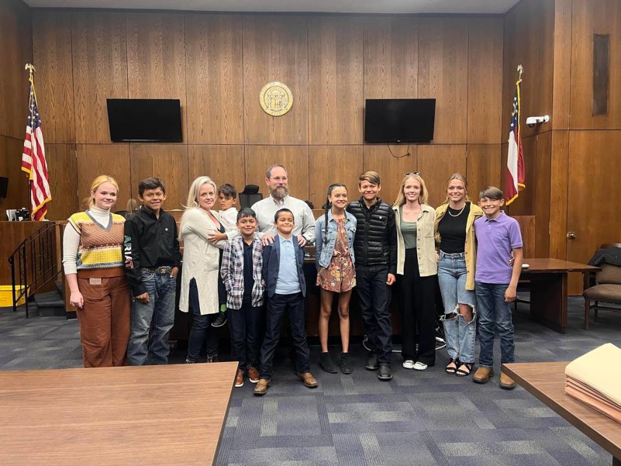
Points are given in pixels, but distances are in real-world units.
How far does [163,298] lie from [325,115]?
5838 mm

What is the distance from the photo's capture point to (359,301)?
3.74m

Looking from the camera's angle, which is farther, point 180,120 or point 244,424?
point 180,120

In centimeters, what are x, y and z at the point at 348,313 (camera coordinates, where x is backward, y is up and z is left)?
(-378, -69, -32)

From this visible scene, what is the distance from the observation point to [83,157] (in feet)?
26.2

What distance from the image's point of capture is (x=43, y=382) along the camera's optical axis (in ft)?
4.60

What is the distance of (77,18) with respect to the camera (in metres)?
7.86

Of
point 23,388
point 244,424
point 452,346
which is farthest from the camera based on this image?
point 452,346

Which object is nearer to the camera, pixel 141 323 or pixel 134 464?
pixel 134 464

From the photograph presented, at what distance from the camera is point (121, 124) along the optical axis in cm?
793

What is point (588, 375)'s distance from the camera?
1103 mm

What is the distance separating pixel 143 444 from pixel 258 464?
1488 mm

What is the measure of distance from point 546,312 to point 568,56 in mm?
4269

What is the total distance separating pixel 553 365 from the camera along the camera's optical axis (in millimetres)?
1431

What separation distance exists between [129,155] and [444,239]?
21.3 feet

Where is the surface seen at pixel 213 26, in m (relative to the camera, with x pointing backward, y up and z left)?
(-7.99, 3.74, 1.75)

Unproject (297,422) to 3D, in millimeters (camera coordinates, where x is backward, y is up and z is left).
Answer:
(-2771, -1194, 83)

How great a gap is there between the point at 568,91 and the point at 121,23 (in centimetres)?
765

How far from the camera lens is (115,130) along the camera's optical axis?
7934mm

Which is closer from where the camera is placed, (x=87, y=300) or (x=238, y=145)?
(x=87, y=300)

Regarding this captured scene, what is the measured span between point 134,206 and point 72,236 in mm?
4766

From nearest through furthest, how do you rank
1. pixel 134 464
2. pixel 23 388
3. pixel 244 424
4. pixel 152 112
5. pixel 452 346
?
pixel 134 464
pixel 23 388
pixel 244 424
pixel 452 346
pixel 152 112

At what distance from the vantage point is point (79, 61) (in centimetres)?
790
